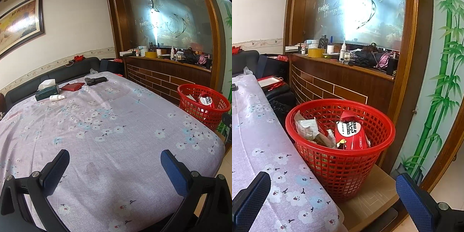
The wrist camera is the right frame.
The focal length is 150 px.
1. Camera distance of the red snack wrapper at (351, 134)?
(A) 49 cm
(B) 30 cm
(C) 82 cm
(B) 30 cm
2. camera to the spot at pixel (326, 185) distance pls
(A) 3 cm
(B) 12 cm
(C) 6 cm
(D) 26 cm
(D) 26 cm
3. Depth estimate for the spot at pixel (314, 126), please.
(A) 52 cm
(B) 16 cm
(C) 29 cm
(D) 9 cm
(C) 29 cm
